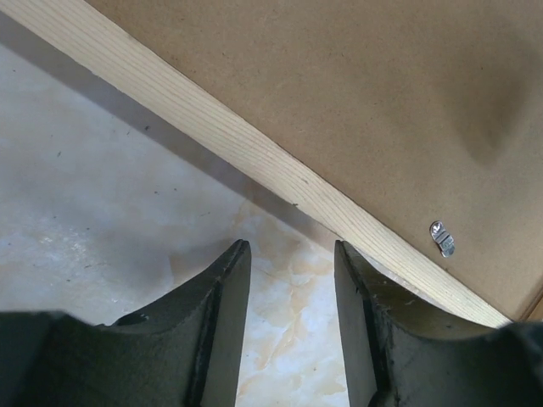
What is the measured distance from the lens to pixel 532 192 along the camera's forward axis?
191 millimetres

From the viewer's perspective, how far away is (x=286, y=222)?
15.7cm

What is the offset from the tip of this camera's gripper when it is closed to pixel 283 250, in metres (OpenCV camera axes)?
(-0.003, 0.001, 0.012)

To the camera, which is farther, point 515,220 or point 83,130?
point 515,220

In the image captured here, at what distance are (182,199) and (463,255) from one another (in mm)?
146

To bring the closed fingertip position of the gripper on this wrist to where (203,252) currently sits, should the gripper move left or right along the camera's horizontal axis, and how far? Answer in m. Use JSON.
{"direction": "left", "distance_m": 0.036}

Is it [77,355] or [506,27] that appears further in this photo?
[506,27]

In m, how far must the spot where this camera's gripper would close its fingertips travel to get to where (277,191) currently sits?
0.029

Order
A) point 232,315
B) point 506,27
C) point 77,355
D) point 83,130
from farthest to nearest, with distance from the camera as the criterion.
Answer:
1. point 506,27
2. point 83,130
3. point 232,315
4. point 77,355

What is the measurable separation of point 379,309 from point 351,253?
0.160 ft

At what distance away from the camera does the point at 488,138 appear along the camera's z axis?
0.555ft

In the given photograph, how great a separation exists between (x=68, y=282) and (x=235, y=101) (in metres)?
0.089

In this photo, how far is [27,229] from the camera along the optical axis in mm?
126

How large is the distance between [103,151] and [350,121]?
91 mm

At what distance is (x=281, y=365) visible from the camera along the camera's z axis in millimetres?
180

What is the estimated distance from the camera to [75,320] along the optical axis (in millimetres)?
35

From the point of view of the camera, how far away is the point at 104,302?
5.60 inches

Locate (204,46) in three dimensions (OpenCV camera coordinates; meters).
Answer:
(-0.022, -0.051, 0.119)

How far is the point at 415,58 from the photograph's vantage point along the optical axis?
14.4 centimetres

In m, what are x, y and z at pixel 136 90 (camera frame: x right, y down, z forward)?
(-0.042, -0.035, 0.115)

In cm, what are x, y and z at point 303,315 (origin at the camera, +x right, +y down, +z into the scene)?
(1.5, 5.4, 17.5)

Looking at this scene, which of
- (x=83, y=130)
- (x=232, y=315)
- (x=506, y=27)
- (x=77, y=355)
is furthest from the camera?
(x=506, y=27)

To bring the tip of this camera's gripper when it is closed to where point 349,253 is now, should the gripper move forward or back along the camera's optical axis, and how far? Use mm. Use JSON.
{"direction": "back", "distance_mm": 23}

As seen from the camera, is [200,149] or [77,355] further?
[200,149]

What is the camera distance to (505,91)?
0.164 meters

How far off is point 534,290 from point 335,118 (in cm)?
18.3

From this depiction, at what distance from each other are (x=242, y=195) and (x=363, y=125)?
56 mm
